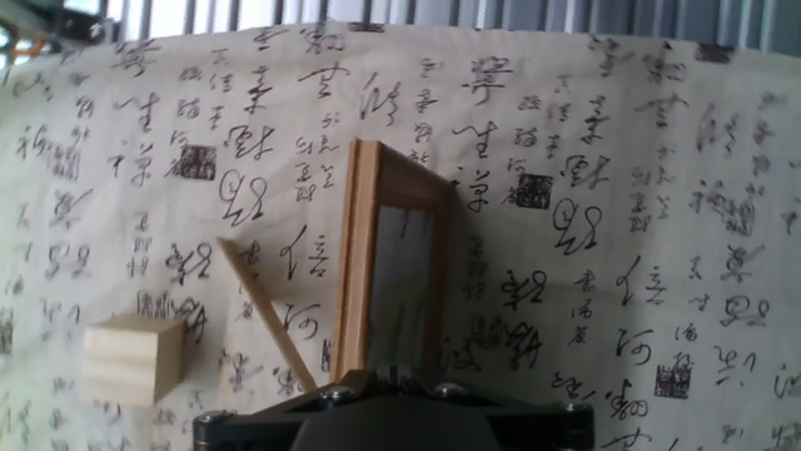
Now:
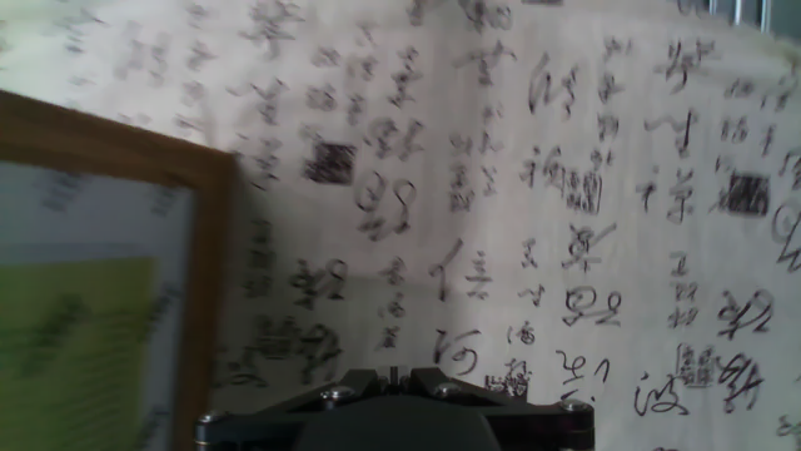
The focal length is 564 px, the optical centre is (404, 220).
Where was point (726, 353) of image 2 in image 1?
out of view
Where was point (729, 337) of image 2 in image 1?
out of view
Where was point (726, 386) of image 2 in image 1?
out of view
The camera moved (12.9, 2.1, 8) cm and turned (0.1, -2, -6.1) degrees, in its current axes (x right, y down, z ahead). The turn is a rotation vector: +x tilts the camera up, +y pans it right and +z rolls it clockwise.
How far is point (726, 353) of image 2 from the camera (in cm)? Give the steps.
In image 1: out of view, so can't triangulate
Estimated depth ≈ 41.0 cm
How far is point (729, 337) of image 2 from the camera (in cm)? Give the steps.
In image 1: out of view, so can't triangulate
Estimated depth ≈ 41.0 cm
